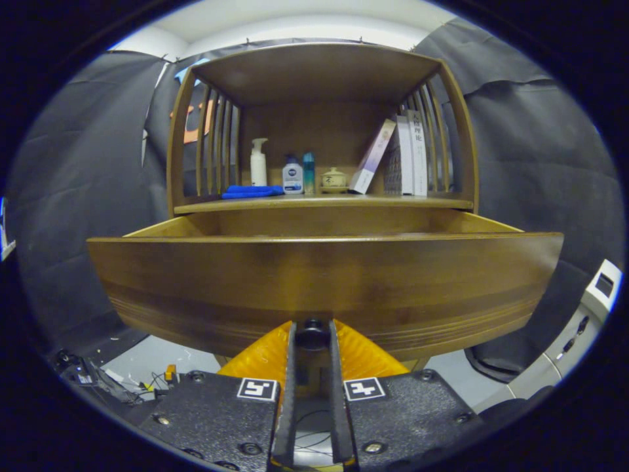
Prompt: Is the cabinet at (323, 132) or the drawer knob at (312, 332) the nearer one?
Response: The drawer knob

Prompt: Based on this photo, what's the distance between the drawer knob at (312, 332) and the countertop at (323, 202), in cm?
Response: About 22.2 cm

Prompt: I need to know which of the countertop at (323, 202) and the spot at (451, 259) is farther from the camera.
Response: The countertop at (323, 202)

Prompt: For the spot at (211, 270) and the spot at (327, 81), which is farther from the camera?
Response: The spot at (327, 81)

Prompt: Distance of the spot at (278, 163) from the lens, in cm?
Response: About 62.3 cm

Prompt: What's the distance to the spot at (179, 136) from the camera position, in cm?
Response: About 29.0 cm

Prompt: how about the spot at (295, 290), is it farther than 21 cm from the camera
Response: Nope

